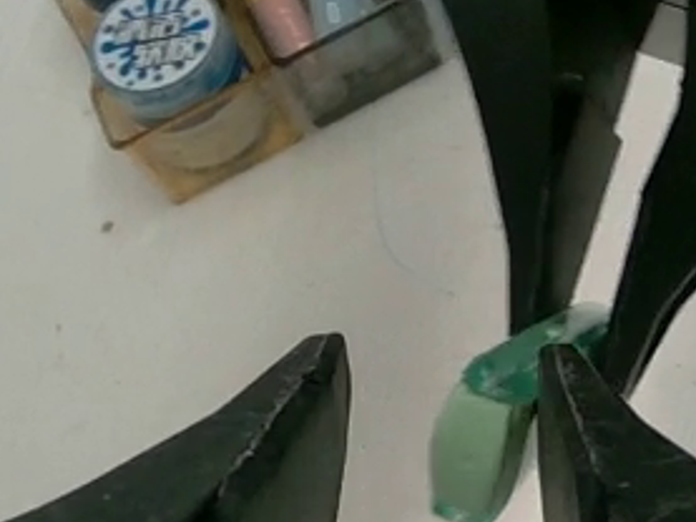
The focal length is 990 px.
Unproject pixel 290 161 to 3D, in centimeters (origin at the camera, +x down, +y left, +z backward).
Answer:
(-5.0, 2.8, -50.6)

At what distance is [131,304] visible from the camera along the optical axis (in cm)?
49.4

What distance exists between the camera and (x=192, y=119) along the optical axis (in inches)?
18.05

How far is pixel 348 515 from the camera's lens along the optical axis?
425 mm

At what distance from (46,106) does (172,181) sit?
0.107m

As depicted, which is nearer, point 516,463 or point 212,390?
point 516,463

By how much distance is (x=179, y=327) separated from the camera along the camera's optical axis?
48.2 centimetres

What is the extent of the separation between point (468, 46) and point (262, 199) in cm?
35.2

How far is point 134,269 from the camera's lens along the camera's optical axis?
0.502m

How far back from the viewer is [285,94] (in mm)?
472

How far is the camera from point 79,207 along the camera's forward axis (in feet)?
1.726

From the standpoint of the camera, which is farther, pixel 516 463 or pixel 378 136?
pixel 378 136

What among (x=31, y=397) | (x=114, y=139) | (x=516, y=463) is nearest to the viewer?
(x=516, y=463)

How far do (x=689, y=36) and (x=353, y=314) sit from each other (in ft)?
1.131

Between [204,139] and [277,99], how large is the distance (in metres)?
0.039

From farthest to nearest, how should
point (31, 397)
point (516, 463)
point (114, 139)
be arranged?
point (31, 397), point (114, 139), point (516, 463)

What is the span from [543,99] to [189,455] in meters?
0.085

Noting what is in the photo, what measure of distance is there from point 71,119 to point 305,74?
0.155m

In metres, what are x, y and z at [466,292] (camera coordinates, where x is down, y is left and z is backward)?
(0.014, -0.055, -0.453)

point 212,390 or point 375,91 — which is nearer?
point 212,390

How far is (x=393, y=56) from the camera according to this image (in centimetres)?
48.3

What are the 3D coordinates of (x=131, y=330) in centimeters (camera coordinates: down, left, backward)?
(3.3, 10.2, -48.8)

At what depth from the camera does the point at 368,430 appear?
1.437 ft
